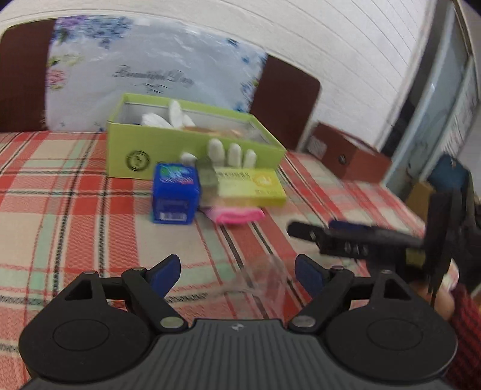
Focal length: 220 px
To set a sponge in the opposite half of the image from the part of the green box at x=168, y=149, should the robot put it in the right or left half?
Right
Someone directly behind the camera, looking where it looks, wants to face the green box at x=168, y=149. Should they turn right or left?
Left
